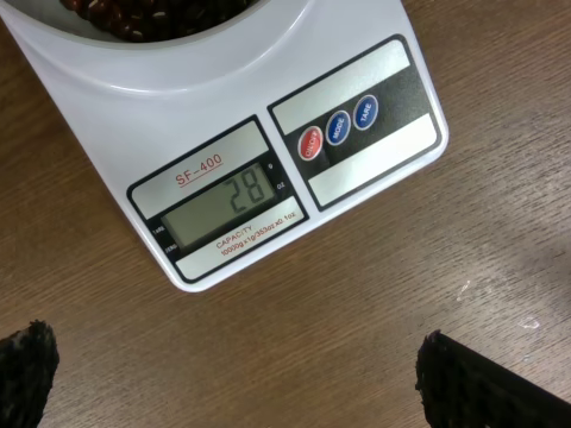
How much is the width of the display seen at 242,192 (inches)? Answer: Around 0.7 inches.
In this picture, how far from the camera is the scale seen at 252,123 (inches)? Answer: Around 6.8 inches.
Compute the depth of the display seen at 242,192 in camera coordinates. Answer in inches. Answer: Around 7.1 inches.
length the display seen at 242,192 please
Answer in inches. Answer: Around 2.0 inches.
